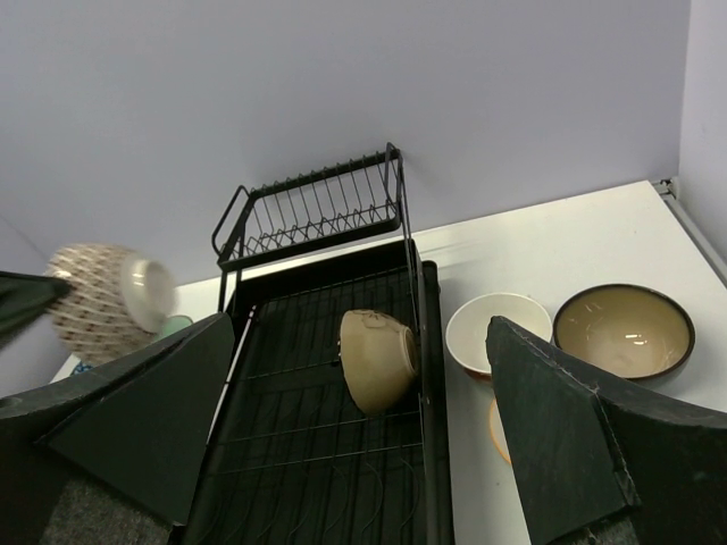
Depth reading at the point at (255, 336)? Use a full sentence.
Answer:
The point at (255, 336) has a depth from the camera of 26.3 inches.
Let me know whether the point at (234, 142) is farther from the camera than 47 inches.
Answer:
No.
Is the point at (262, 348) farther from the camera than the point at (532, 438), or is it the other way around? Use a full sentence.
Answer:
Between the point at (532, 438) and the point at (262, 348), the one that lies farther from the camera is the point at (262, 348).
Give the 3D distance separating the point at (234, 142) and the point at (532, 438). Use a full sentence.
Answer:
Between the point at (234, 142) and the point at (532, 438), the distance is 27.8 inches.
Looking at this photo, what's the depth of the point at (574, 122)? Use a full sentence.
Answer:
Relative to the camera, the point at (574, 122) sits at a depth of 25.3 inches.
